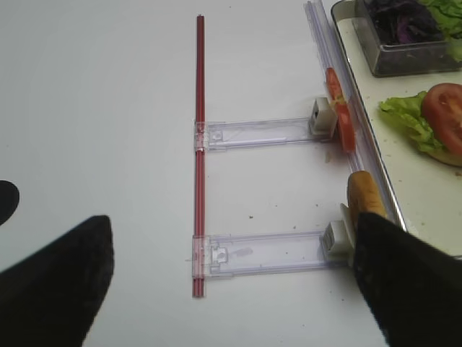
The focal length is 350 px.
Prompt: What's the forward offset of the red strip at column 198, row 144 from the fingertips along the tool axis?
A) 48 cm B) 24 cm
Response: B

Prompt: Does the red strip at column 198, row 144 lie left or right of the jaws?
A) left B) right
Response: A

